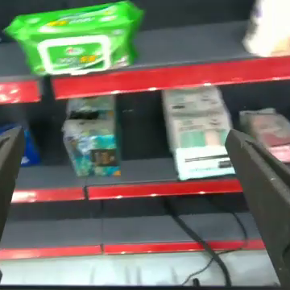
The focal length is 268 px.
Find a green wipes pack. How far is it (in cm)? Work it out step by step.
Position in the image: (74, 36)
Edges: (22, 48), (135, 32)
Apparent size = √((135 − 22)² + (48 − 32)²) = 114 px
Physical size ≈ 19.1 cm
Distance from the camera = focal length × physical size / apparent size = 268 × 19.1 / 114 = 44.9 cm
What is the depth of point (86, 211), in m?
1.132
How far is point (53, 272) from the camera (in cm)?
110.7
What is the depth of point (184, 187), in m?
0.764
